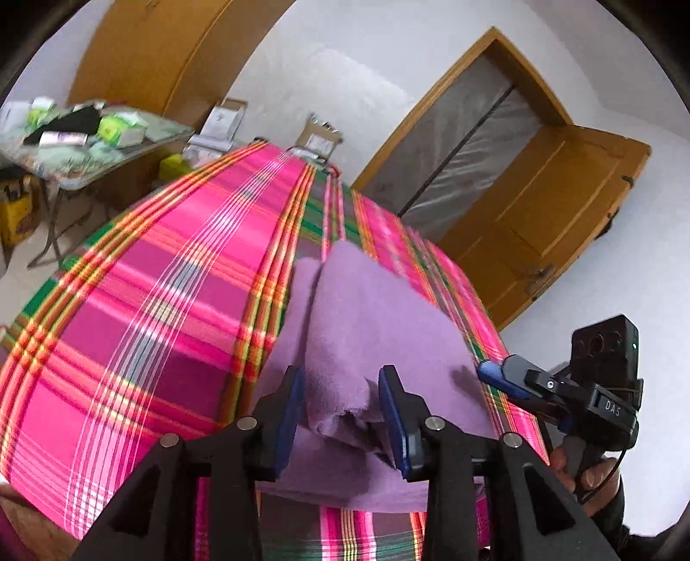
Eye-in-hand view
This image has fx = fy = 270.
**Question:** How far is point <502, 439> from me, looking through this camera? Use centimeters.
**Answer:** about 6.4 centimeters

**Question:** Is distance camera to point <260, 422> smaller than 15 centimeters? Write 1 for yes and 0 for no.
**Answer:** 1

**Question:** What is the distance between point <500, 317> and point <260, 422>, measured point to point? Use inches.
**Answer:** about 49.7 inches

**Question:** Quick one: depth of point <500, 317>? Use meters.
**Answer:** about 1.082 meters

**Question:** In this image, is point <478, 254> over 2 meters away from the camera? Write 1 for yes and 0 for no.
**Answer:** 0

